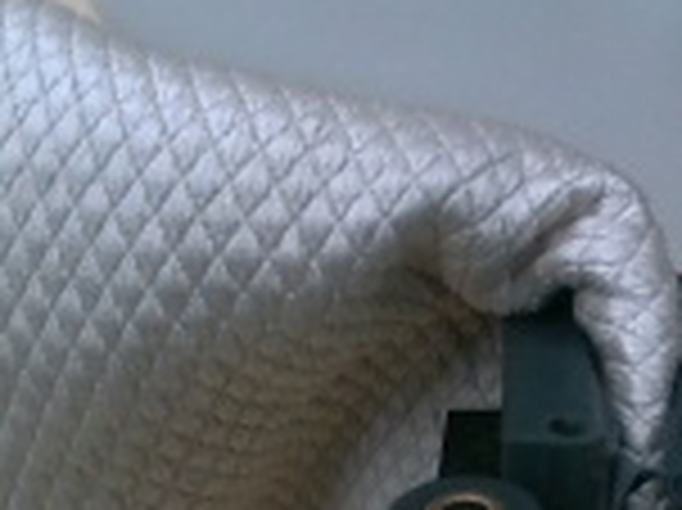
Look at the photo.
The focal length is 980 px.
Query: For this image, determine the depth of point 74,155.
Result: Close to 8.4 cm.
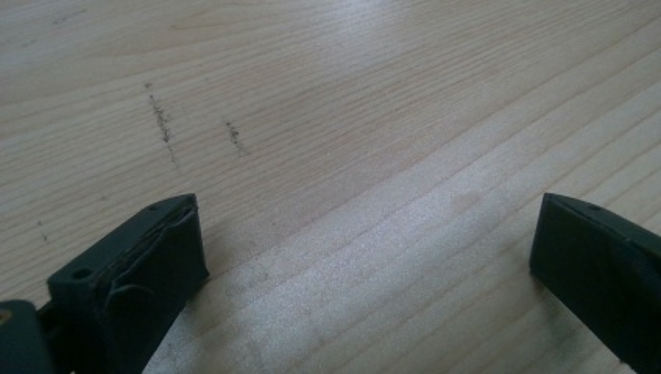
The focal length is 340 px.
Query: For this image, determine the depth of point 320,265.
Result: Close to 9.5 cm.
